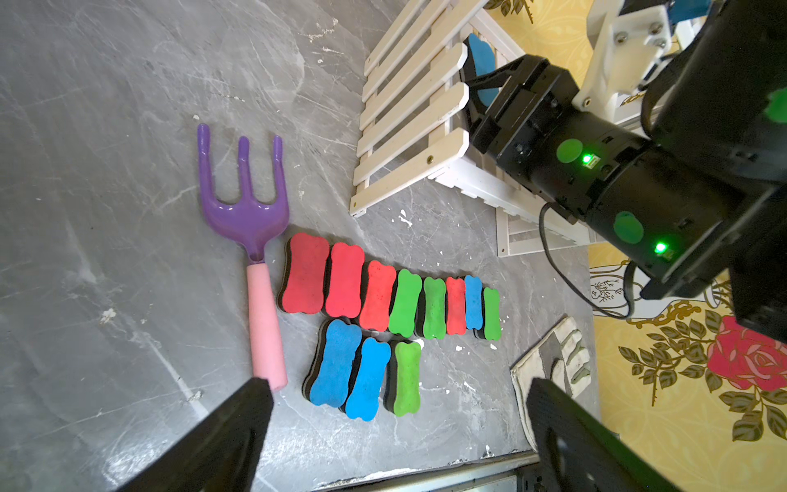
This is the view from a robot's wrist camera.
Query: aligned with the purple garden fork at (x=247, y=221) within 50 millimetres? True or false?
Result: False.
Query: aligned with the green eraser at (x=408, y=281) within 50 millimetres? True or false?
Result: False.
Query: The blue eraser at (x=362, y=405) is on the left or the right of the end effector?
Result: Left.
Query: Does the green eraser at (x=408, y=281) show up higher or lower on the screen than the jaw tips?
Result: Higher.
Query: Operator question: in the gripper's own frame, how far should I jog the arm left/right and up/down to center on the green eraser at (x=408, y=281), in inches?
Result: 0.7 inches to the right; 4.2 inches down.
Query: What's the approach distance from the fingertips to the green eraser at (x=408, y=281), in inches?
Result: 8.5 inches.
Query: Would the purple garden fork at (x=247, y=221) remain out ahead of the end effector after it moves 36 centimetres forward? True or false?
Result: False.
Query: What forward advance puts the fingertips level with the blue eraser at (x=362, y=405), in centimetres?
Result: 11.3 centimetres.
